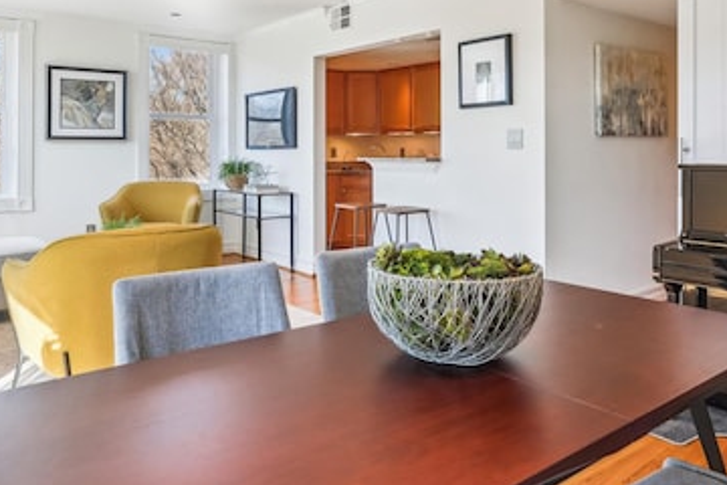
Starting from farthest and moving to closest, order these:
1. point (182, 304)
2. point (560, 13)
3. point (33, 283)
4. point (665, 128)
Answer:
point (665, 128) > point (560, 13) > point (33, 283) > point (182, 304)

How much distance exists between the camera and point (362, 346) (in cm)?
148

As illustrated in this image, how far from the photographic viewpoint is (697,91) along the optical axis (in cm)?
328

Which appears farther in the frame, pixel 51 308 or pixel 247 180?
pixel 247 180

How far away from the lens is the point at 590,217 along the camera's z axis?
169 inches

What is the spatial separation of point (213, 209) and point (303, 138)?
1685 millimetres

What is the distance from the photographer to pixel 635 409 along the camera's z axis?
3.47 feet

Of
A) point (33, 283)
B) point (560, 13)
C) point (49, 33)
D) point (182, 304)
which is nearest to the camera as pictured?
point (182, 304)

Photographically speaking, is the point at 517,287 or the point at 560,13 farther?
the point at 560,13

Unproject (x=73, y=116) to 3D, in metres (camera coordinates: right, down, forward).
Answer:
(-2.71, -1.22, 6.52)

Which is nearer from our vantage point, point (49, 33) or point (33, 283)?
point (33, 283)

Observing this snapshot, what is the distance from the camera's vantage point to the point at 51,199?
6519 millimetres

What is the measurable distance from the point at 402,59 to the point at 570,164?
3.64 m

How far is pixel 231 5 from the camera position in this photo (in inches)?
228

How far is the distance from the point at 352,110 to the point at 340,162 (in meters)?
1.07

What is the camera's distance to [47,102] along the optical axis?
637cm

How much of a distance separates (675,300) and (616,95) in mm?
2107

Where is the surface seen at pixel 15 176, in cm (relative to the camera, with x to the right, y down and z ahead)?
(-313, -62, 637)

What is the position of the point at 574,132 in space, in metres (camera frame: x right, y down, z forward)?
(1.38, -0.72, 4.12)

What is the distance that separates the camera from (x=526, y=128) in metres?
4.10

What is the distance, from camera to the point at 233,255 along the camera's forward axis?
294 inches

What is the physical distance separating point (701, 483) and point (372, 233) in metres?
5.00

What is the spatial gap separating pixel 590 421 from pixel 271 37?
6.27 metres
